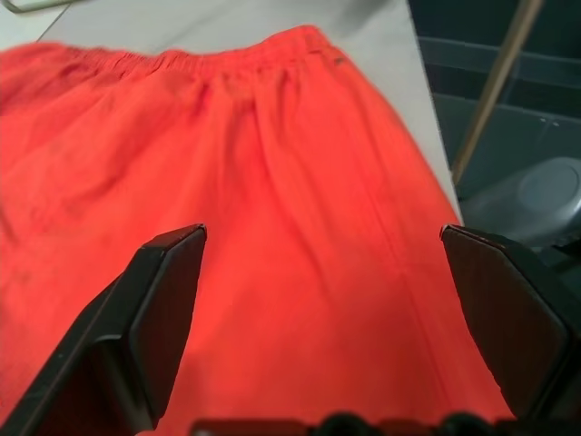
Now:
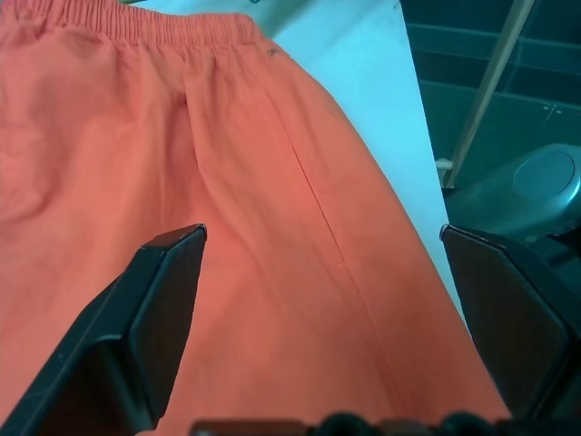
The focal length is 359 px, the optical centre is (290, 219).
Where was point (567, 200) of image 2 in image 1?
[571, 212]
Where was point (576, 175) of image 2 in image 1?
[579, 188]
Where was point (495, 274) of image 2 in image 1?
on the gripper
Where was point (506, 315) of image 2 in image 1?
on the gripper
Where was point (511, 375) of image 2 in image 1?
on the gripper
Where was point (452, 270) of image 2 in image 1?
on the gripper
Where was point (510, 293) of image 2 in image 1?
on the gripper
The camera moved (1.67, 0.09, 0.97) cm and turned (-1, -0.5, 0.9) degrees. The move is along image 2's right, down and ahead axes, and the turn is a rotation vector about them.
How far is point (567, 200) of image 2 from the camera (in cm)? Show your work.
In image 1: (571, 212)
Lens distortion: small
With the camera's turn undone = (571, 212) rotated by (1, 0.5, -0.9) degrees = (576, 201)
Parallax in x = 576 - 567 = 9 px, too small to triangulate
Estimated depth ≈ 32.2 cm
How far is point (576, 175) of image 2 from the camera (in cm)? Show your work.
In image 1: (579, 188)
Lens distortion: too large to triangulate
Estimated depth ≈ 32.3 cm
